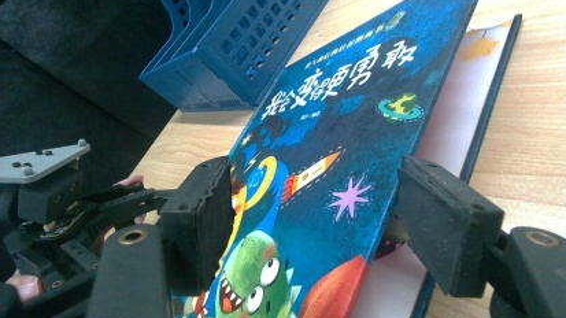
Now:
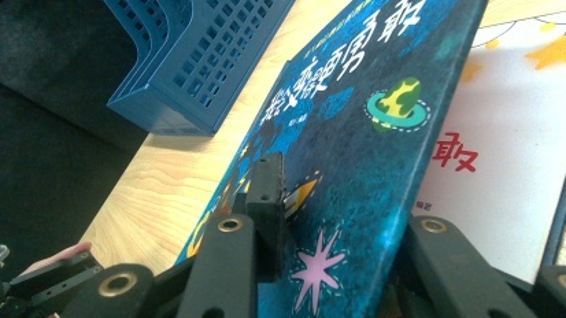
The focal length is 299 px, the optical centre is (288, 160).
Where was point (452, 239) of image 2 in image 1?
on the gripper
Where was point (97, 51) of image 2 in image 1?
[122, 32]
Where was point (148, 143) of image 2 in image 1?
[177, 120]
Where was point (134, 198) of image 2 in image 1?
[164, 171]
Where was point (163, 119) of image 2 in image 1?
[201, 91]
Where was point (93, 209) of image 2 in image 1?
hidden
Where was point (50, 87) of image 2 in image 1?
[73, 64]
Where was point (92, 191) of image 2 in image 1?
[107, 171]
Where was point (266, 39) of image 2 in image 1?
[313, 14]
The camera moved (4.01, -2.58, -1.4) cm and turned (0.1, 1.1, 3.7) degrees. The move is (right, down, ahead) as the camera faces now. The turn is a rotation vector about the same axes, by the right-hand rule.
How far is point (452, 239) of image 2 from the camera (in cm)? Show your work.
In image 1: it moves with the camera, so can't triangulate
Depth by eye ≈ 6.8 cm
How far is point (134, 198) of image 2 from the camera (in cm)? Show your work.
In image 1: (164, 171)
Lens distortion: small
Without the rotation = (164, 171) rotated by (-0.1, -1.1, -3.7) degrees = (158, 180)
Disparity in x = 158 - 134 = 24 px
Pixels from centre = 158 - 288 = -130 px
Depth = (focal length × move right - pixels from centre × move ahead) / disparity = (299 × 4.01 - (-130) × (-1.4)) / 24 = (1198.99 - 182) / 24 = 1016.99 / 24 = 42.4 cm
